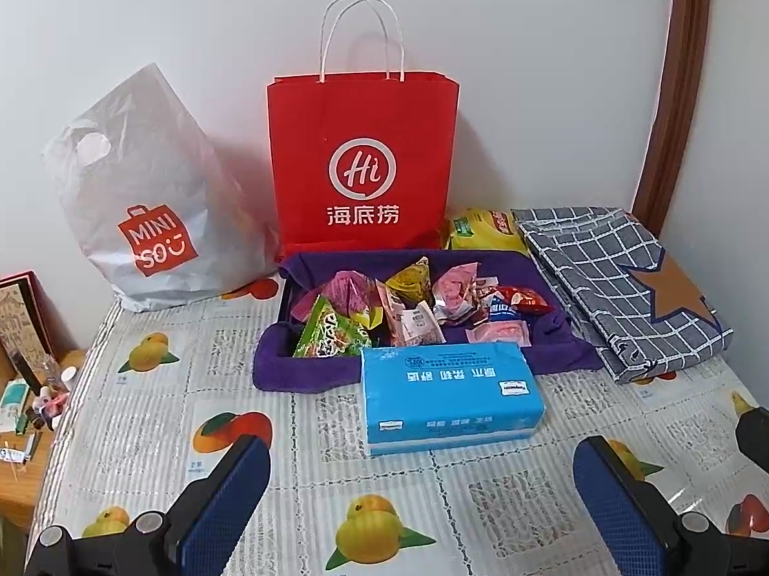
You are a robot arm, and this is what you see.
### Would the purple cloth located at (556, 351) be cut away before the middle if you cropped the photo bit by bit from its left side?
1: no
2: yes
1

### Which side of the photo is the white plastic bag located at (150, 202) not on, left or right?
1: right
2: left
1

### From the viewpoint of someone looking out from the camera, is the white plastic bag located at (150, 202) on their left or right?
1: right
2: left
2

